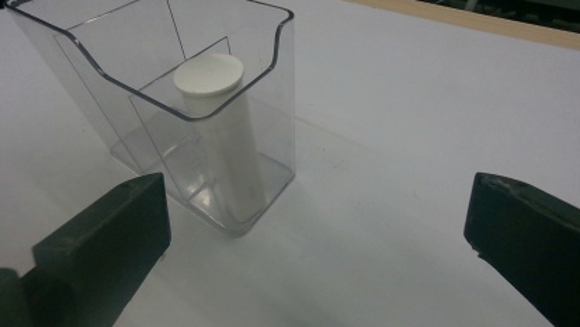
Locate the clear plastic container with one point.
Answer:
[194, 114]

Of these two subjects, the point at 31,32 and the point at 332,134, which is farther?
the point at 332,134

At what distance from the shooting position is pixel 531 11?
144.2 centimetres

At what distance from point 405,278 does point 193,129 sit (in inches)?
4.81

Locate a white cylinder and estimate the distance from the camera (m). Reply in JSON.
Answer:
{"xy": [218, 129], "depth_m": 0.110}

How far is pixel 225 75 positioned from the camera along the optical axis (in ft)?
0.371

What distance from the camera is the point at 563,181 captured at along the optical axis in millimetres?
183

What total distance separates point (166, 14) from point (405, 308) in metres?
0.194

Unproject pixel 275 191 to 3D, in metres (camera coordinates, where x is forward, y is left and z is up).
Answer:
(0.179, 0.008, -0.016)

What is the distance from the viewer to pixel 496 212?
7.6 cm

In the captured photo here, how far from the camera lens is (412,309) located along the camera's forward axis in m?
0.141

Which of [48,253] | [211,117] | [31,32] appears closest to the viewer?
[48,253]

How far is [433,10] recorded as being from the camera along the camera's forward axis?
1.271 ft

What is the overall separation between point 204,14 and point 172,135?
0.072 metres

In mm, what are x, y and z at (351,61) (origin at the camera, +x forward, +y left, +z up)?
(281, -57, 94)

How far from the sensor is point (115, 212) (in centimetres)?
6.5

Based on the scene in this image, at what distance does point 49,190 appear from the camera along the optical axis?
19.6 centimetres

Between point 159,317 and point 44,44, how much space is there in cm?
14.1

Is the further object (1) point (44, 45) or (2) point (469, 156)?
(2) point (469, 156)
